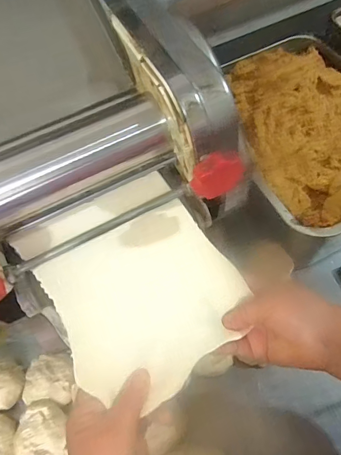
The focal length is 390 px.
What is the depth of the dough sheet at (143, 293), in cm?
37.0
